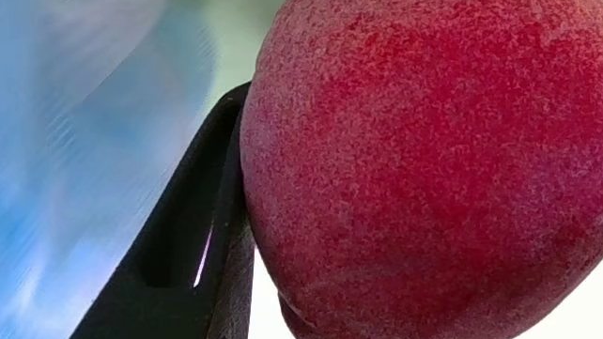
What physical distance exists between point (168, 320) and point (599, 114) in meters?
0.068

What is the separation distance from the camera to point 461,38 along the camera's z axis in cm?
8.7

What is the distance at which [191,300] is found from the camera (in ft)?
0.287

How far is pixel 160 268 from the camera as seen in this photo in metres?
0.096

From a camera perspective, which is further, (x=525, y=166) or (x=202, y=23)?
(x=202, y=23)

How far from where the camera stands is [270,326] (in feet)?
0.838

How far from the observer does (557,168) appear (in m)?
0.086

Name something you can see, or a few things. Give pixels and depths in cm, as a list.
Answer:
- peach (440, 143): 8.7 cm

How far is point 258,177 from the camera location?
0.100 meters

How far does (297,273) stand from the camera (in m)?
0.098

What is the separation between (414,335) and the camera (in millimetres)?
96

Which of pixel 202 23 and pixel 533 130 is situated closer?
pixel 533 130

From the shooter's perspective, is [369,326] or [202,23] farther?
[202,23]

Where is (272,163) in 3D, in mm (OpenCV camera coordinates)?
(-4, -1, 97)

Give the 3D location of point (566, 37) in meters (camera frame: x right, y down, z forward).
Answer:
(0.040, -0.020, 0.086)

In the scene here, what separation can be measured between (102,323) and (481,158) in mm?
56
